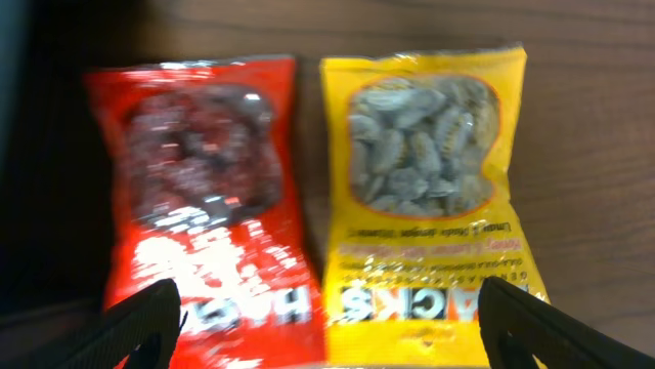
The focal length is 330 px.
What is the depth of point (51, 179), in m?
0.141
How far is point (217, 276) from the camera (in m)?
0.161
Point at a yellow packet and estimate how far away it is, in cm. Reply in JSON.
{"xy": [426, 236], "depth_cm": 15.9}
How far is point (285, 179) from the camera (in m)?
0.169
